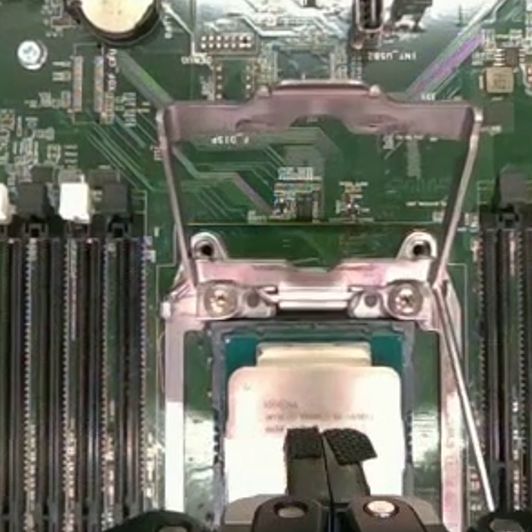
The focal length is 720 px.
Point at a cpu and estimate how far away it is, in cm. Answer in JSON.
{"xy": [275, 405], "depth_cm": 17.7}
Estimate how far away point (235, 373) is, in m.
0.178
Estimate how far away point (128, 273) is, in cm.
18.7
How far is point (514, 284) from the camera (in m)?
0.184
